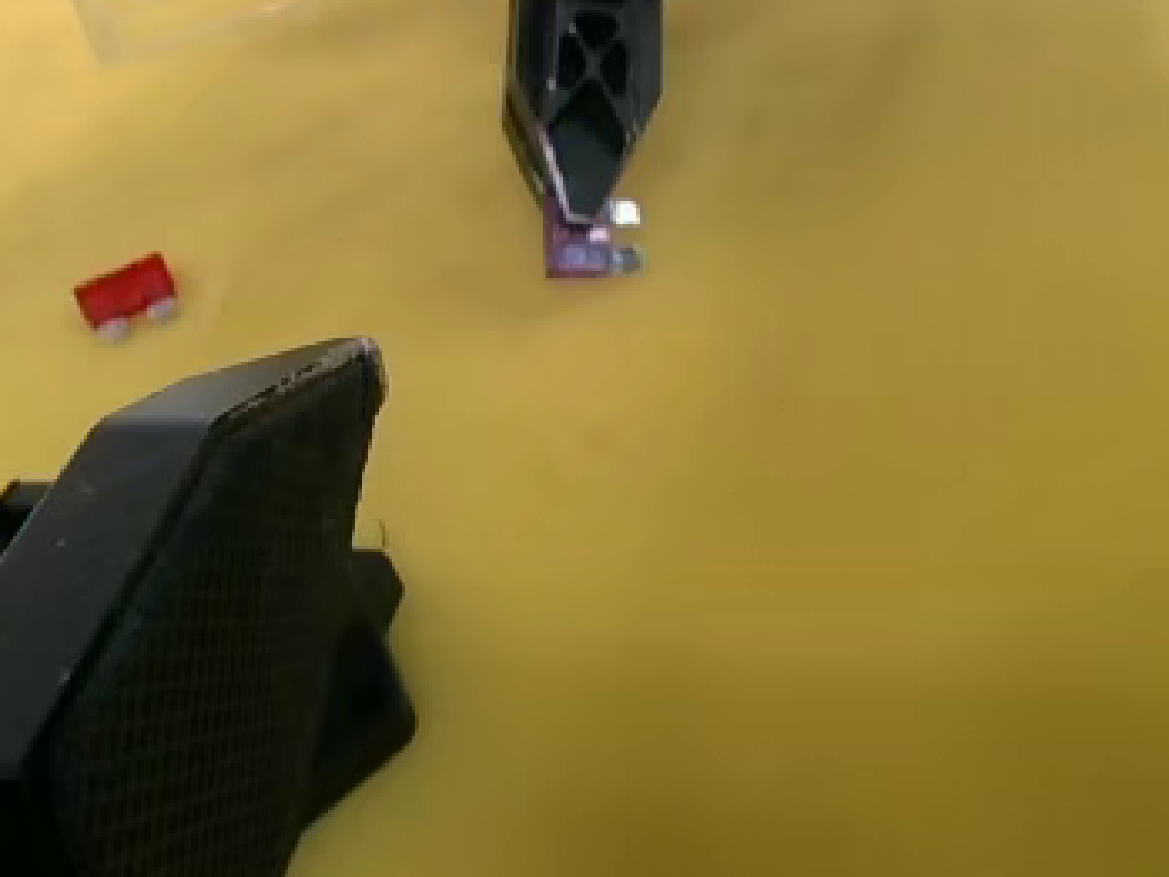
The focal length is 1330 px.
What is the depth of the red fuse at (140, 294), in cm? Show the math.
Physical size ≈ 1.8 cm
Opposite edges: (86, 316), (173, 281)
Size in pixels = √((173 − 86)² + (316 − 281)²) = 94 px
Depth = focal length × physical size ÷ size in pixels = 1330 × 1.8 ÷ 94 = 25.5 cm
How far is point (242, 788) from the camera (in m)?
0.074
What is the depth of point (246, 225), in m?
0.288
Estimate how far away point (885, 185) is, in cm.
26.2
